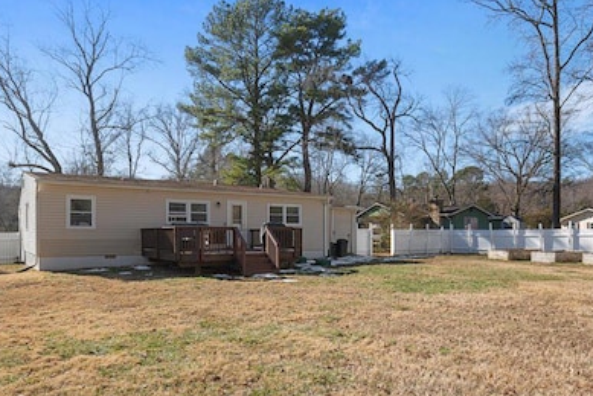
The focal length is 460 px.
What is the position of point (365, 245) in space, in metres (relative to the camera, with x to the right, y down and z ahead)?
(3.40, 2.39, 22.52)

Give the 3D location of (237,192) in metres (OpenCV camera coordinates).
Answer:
(-2.09, -0.16, 16.76)

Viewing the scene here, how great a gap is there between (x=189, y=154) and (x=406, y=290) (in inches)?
1104

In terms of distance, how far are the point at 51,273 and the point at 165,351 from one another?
376 inches

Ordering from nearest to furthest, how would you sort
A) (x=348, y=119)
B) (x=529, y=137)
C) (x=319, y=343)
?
(x=319, y=343), (x=348, y=119), (x=529, y=137)

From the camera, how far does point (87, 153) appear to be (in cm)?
3063

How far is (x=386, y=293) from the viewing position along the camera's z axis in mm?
9665

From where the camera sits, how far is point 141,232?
15.3 meters

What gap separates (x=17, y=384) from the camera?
14.1ft

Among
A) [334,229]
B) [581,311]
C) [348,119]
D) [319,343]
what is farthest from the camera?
[348,119]

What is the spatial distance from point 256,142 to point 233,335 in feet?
67.6

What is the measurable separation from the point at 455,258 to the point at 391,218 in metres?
8.03

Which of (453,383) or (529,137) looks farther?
(529,137)

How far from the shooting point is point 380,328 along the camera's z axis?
6.34 meters

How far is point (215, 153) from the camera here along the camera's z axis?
31.6 metres

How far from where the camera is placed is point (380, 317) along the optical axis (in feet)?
23.2

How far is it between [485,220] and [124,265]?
2563 cm

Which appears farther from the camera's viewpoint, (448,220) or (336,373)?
(448,220)

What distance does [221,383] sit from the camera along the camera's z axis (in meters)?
4.20

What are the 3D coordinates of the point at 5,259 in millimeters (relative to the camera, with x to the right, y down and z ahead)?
(-10972, 2379, 18017)

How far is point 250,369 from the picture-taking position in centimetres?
456

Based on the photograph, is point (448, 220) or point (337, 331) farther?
point (448, 220)

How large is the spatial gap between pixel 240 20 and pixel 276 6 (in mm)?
2198
